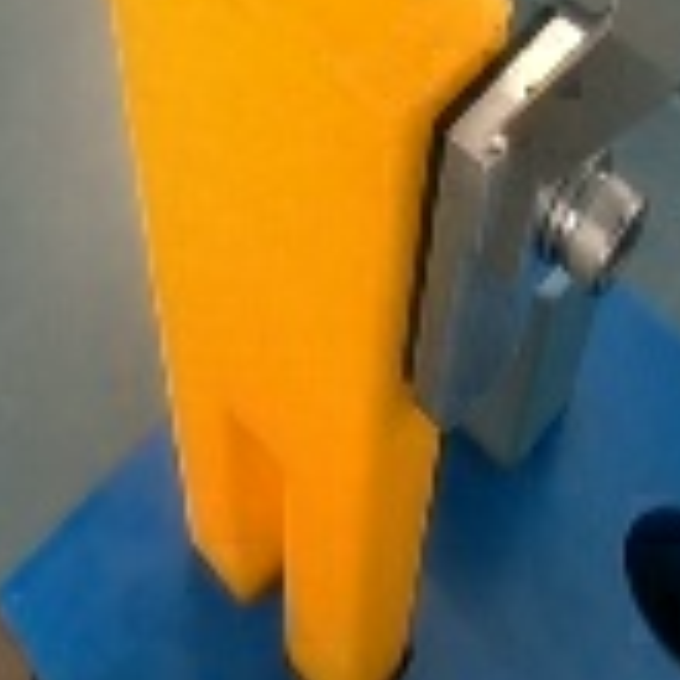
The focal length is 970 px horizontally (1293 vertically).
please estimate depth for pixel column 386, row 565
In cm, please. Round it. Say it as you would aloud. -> eighteen centimetres
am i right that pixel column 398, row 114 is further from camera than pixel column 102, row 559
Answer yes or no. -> no
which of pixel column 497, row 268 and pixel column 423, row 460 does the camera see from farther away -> pixel column 423, row 460
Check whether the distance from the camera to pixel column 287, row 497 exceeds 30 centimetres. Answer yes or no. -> no
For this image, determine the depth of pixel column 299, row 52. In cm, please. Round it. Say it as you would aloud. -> eleven centimetres
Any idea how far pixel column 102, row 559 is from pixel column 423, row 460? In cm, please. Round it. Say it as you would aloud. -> ten centimetres
